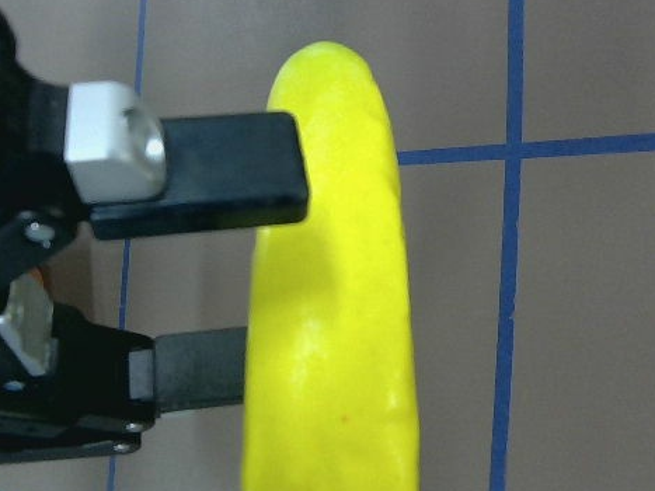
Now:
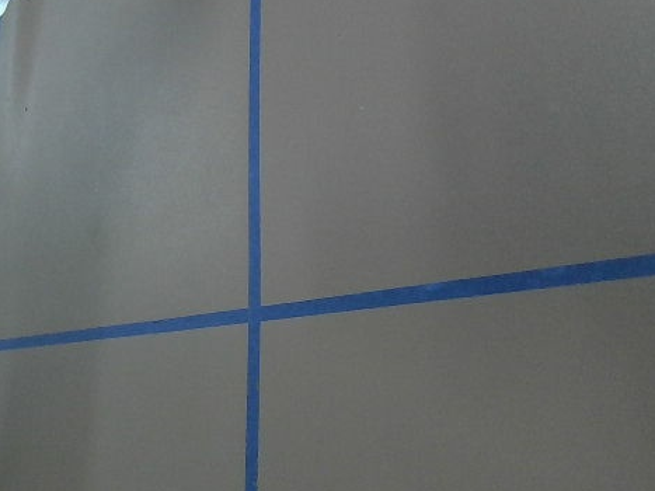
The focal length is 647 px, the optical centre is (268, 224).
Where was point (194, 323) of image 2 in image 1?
[434, 157]
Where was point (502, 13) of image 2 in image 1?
out of view
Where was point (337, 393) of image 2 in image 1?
[620, 236]
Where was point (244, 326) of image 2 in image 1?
[500, 162]
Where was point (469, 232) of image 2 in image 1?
out of view
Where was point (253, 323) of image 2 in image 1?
[511, 160]
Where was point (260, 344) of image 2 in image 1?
[520, 182]
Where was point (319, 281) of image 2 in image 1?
[602, 118]
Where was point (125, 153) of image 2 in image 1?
out of view
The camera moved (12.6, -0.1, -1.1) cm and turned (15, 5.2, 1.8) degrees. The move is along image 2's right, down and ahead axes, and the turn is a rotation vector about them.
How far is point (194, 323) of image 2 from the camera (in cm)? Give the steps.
Match in image 1: (434, 157)
Lens distortion: small
Corrected for the turn = (434, 157) rotated by (-15, -5.2, -1.8) degrees = (374, 323)
Shift in x = 374 − 194 = 180 px
Pixels from centre = 374 − 268 = 106 px
Depth = (focal length × move right − pixels from centre × move ahead) ÷ shift = (647 × 12.6 − 106 × (-1.1)) ÷ 180 = (8152.2 − (-116.6)) ÷ 180 = 8268.8 ÷ 180 = 45.9 cm
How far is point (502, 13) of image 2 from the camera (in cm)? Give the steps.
Match in image 1: out of view, so can't triangulate
Estimated depth ≈ 37.2 cm
